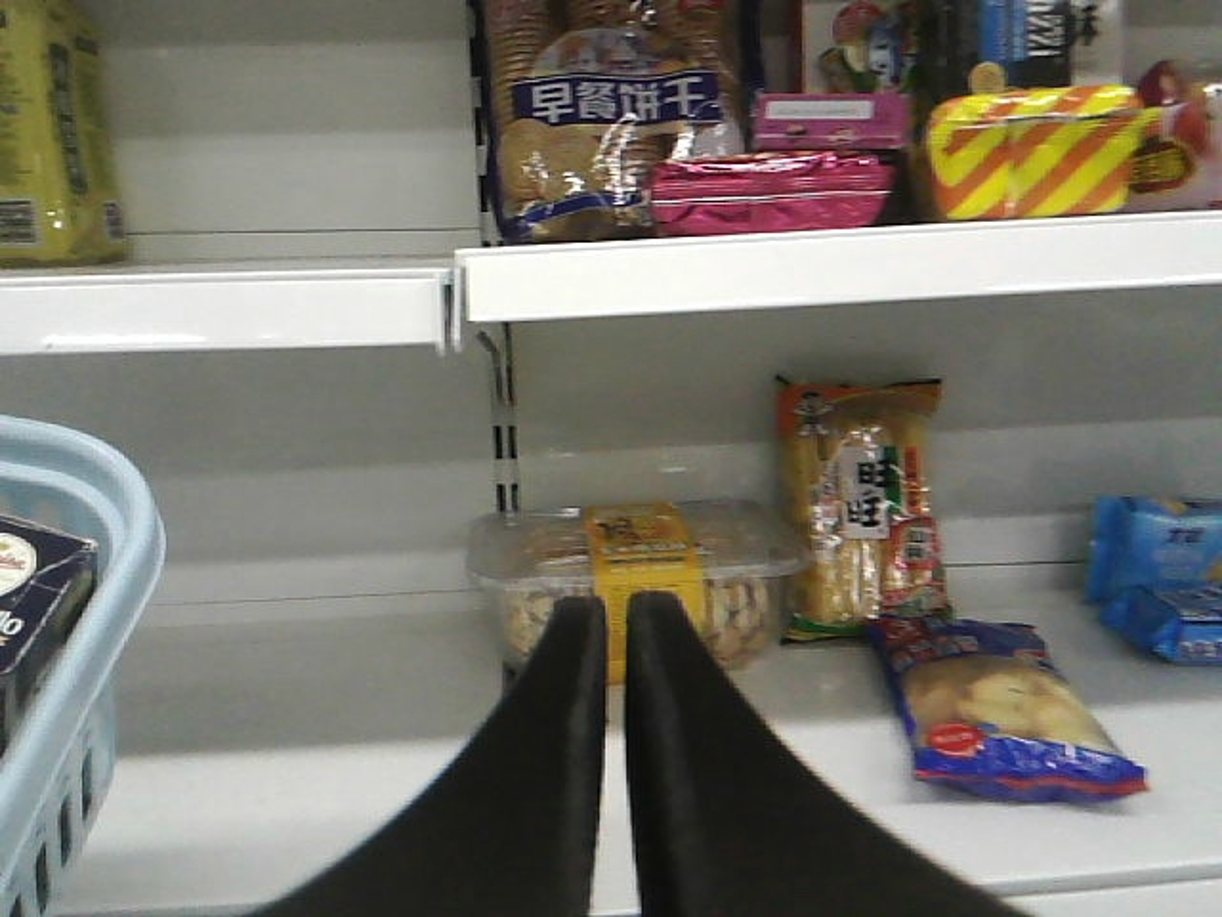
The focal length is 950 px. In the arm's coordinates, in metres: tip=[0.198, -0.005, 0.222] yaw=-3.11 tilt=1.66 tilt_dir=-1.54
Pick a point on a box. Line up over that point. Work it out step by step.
Box: at (37, 593)
Where the gripper would land: below the image
Offset right in the image ~ -0.164 m
Offset up in the image ~ 0.145 m
Image right, in the arm's axes = (cos(yaw), sin(yaw)) = (cos(-3.11), sin(-3.11)) = (-1.000, -0.032)
Image up, in the arm's axes = (-sin(yaw), cos(yaw)) = (0.032, -1.000)
Move = offset right * image right + offset up * image up = -0.164 * (-1.000, -0.032) + 0.145 * (0.032, -1.000) = (0.169, -0.140) m
Target = tip + move = (0.198, -0.005) + (0.169, -0.140) = (0.367, -0.145) m
Distance to move = sqrt(0.169**2 + (-0.140)**2) = 0.219 m
Lined up before moving (within 0.02 m)? 0.219 >= 0.02, so no
